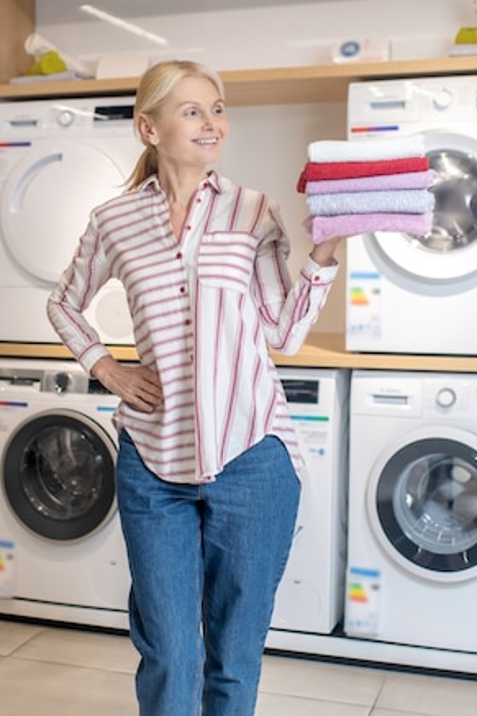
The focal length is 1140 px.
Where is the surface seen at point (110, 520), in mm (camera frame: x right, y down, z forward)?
(-395, 501, 3507)

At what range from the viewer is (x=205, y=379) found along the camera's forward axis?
1.95 meters

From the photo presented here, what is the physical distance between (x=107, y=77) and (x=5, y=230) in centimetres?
57

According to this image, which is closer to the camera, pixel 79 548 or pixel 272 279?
pixel 272 279

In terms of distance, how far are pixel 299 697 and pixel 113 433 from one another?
3.20 ft

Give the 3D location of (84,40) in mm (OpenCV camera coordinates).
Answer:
(-540, -1113, 4046)

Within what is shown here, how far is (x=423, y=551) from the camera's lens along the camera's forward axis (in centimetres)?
321

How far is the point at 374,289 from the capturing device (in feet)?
10.8

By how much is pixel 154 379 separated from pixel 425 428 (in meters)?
1.35

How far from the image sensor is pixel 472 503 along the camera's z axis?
3.25m

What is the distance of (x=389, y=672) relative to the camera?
10.8 feet

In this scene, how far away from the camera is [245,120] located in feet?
12.7

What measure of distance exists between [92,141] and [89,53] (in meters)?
0.65

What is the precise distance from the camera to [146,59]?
3.60 m

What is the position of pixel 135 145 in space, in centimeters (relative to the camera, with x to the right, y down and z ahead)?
(-31, -65, 349)

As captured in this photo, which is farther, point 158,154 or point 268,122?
point 268,122

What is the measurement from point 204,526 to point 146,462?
15 cm

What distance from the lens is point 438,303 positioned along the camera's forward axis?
3246 mm

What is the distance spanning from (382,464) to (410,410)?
17cm

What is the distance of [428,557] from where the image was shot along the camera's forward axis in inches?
126

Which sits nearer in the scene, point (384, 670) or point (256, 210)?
point (256, 210)
